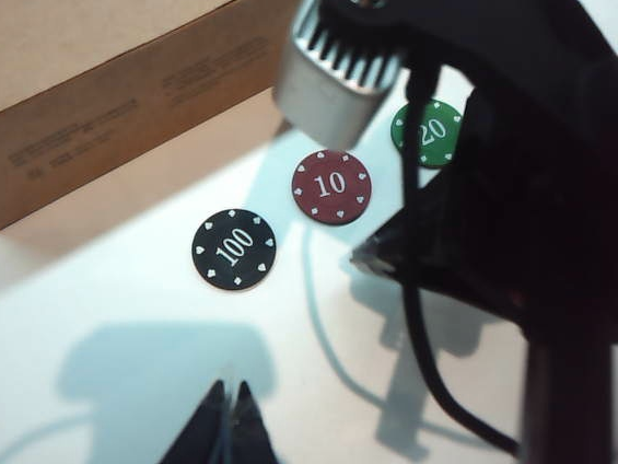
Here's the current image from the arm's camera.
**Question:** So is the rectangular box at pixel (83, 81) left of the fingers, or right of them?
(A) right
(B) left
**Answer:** B

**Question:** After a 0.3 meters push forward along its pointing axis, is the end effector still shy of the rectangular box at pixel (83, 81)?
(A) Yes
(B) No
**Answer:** B

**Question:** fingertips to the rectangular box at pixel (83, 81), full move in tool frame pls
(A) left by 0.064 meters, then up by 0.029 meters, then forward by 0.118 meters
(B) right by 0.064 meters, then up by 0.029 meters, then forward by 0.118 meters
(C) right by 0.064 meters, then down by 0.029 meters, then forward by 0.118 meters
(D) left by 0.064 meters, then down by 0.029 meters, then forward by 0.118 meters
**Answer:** A

